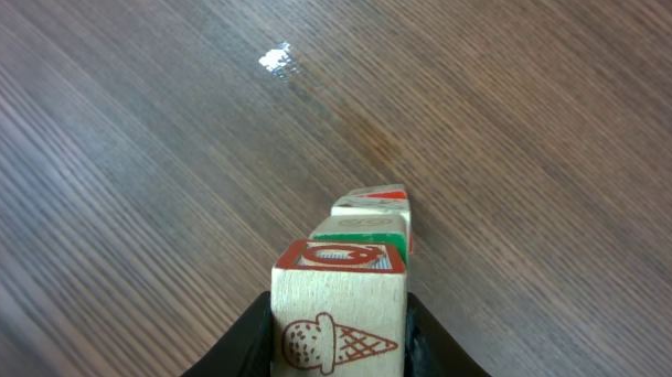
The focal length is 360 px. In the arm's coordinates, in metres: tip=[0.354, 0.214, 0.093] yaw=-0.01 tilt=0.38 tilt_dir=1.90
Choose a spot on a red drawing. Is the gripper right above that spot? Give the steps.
Red drawing: pixel (323, 344)
Spot straight below the gripper: (337, 310)
Gap right in the picture: about -0.001 m
Gap up in the picture: about 0.000 m
Picture right, in the arm's axes = (cos(yaw), sin(yaw)) = (cos(-0.01), sin(-0.01)) = (1.000, -0.010)
Picture up, in the arm's axes = (-sin(yaw), cos(yaw)) = (0.010, 1.000)
Move = gap right * picture right + gap up * picture up = -0.001 * (1.000, -0.010) + 0.000 * (0.010, 1.000) = (-0.001, 0.000) m
Target = tip + move = (0.354, 0.214) + (-0.001, 0.000) = (0.353, 0.214) m
Length of the move = sqrt((-0.001)^2 + 0.000^2) = 0.001 m
Lined up (within 0.02 m)? 0.001 < 0.02, so yes
